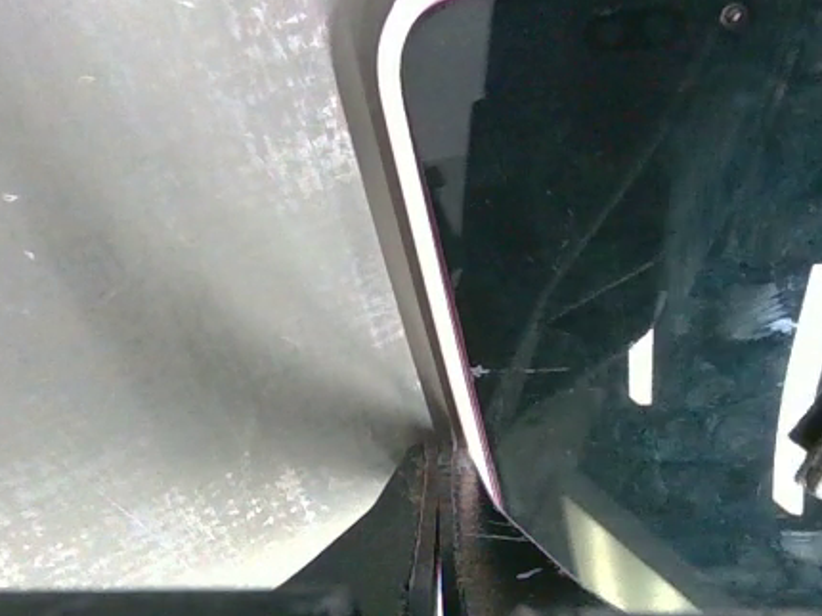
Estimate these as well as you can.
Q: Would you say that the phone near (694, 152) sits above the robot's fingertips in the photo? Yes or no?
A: yes
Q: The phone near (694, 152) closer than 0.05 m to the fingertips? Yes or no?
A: no
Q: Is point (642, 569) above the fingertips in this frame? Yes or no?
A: no
